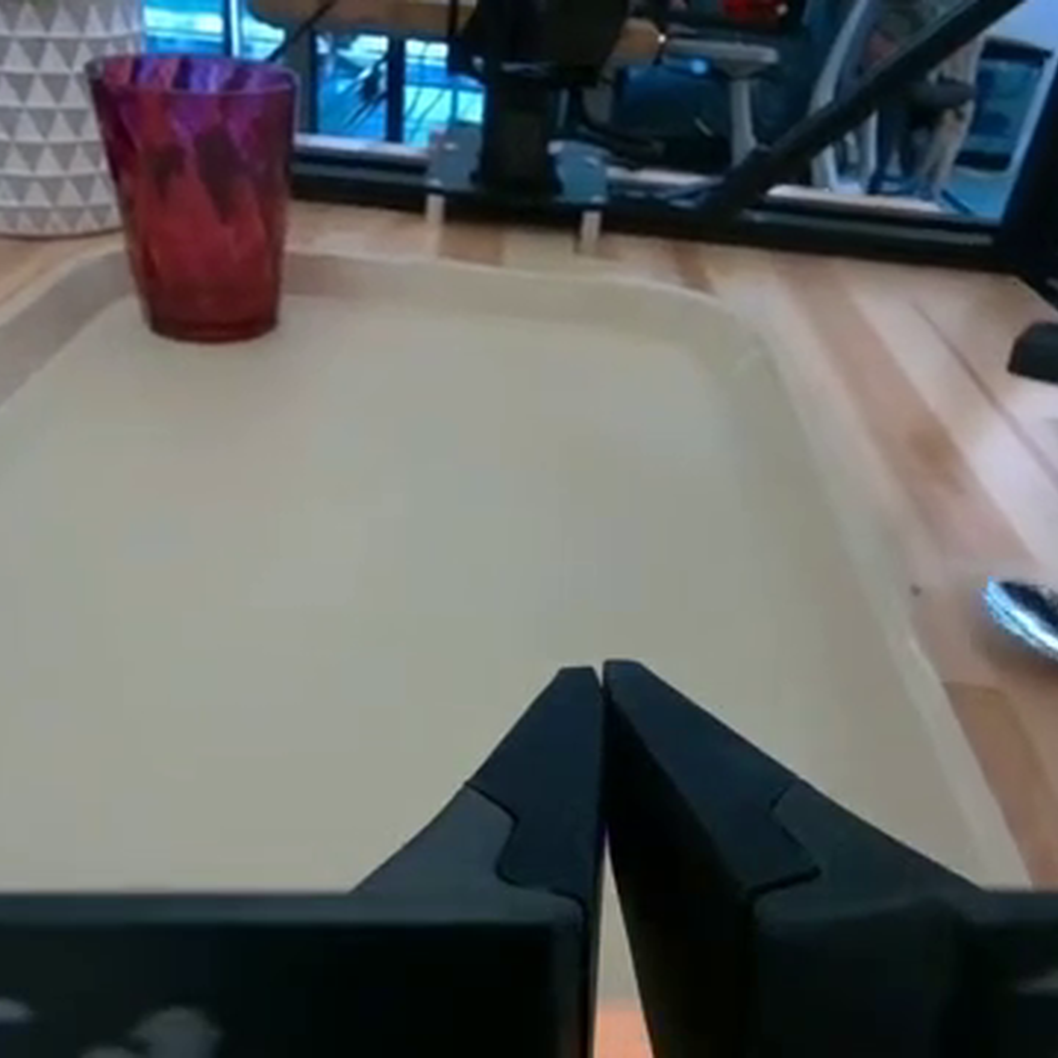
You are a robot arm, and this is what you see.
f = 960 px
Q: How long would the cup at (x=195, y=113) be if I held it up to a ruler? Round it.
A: 13 centimeters.
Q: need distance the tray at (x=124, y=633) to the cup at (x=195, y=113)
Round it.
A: 23 centimeters.
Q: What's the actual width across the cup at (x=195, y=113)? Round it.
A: 7 centimeters.
